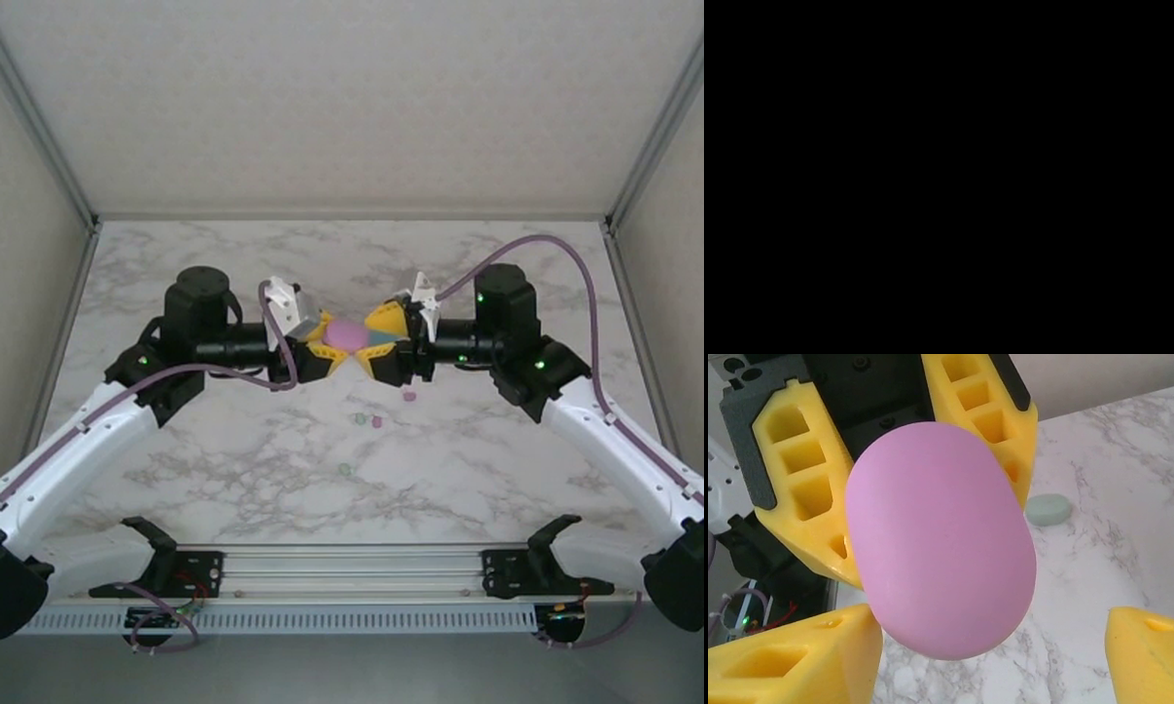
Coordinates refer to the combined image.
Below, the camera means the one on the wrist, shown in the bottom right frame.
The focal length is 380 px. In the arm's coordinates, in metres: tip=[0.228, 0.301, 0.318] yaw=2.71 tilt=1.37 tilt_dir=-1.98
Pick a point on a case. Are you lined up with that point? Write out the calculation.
Case: pixel (939, 542)
Where the gripper would land if lowered straight down: (998, 617)
Error right in the picture ≈ -0.010 m
Error up in the picture ≈ 0.004 m
Picture right, in the arm's axes = (cos(yaw), sin(yaw)) = (cos(2.71), sin(2.71)) = (-0.908, 0.418)
Picture up, in the arm's axes = (-sin(yaw), cos(yaw)) = (-0.418, -0.908)
Move = error right · picture right + error up · picture up = -0.010 · (-0.908, 0.418) + 0.004 · (-0.418, -0.908) = (0.007, -0.008) m
New position = tip + move = (0.228, 0.301) + (0.007, -0.008) = (0.235, 0.293) m
Distance to move = √(0.007² + (-0.008)²) = 0.011 m
Lined up (within 0.02 m)? 0.011 < 0.02, so yes
